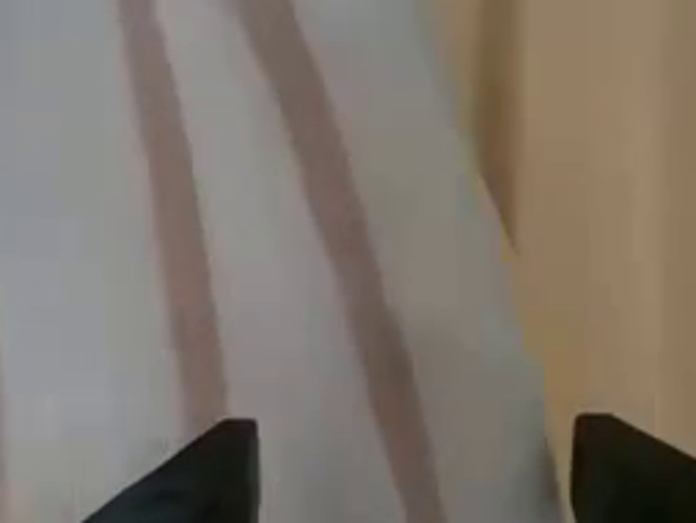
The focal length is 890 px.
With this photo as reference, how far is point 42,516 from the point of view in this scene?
142 millimetres

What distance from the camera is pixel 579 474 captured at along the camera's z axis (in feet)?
0.336

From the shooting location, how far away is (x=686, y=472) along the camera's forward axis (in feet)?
0.283

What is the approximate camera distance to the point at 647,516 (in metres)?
0.085
